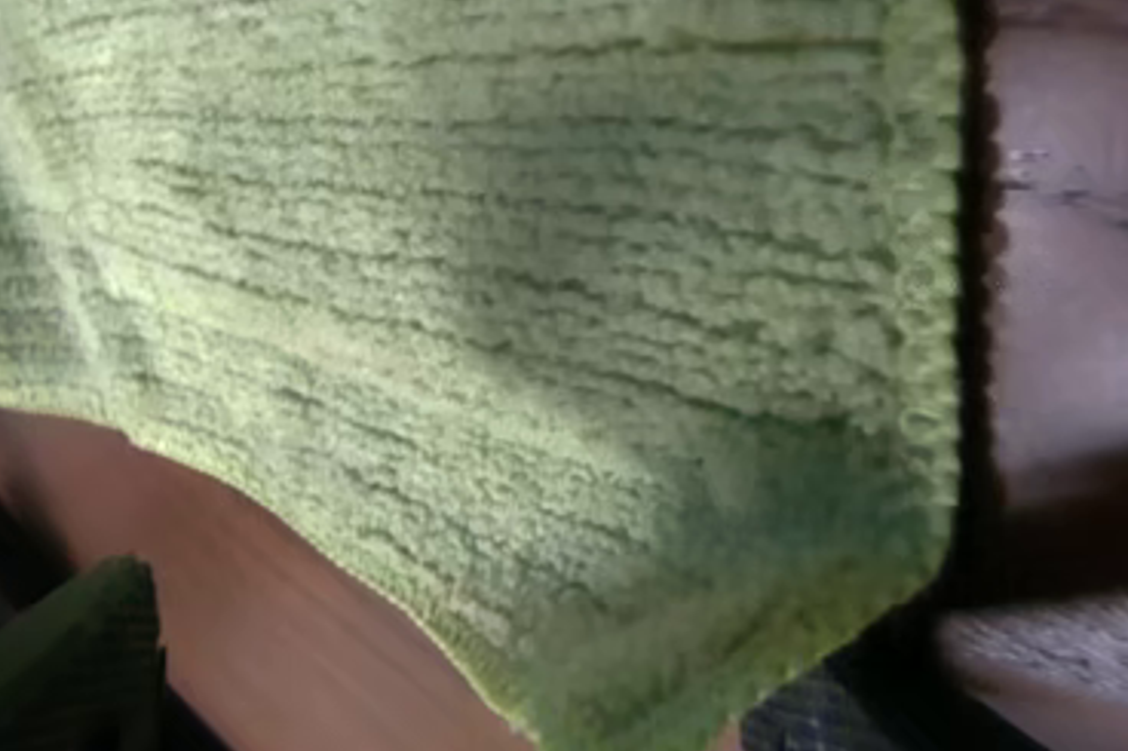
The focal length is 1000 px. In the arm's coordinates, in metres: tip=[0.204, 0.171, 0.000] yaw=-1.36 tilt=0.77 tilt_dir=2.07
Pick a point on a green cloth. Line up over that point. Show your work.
Green cloth: pixel (381, 44)
Going straight down, the gripper lands at: (587, 504)
Error right in the image ≈ -0.035 m
Error up in the image ≈ 0.041 m
Image right, in the arm's axes = (cos(yaw), sin(yaw)) = (cos(-1.36), sin(-1.36)) = (0.209, -0.978)
Image up, in the arm's axes = (-sin(yaw), cos(yaw)) = (0.978, 0.209)
Move = error right × image right + error up × image up = -0.035 × (0.209, -0.978) + 0.041 × (0.978, 0.209) = (0.033, 0.043) m
New position = tip + move = (0.204, 0.171) + (0.033, 0.043) = (0.237, 0.214) m
Length of the move = √(0.033² + 0.043²) = 0.054 m
Lined up before the move (within 0.02 m)? 0.054 ≥ 0.02, so no
